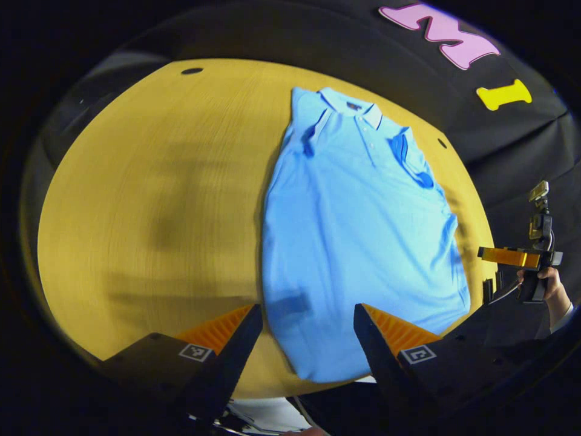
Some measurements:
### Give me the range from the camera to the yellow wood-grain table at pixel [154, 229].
151 mm

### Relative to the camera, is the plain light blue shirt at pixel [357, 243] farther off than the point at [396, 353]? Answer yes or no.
yes

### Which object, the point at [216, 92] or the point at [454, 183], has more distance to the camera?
the point at [454, 183]

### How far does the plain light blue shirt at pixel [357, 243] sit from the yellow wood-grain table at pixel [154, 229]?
213 mm

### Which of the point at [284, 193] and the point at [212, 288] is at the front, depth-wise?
the point at [212, 288]

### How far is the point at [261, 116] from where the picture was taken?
255 mm

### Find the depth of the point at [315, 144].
242 mm

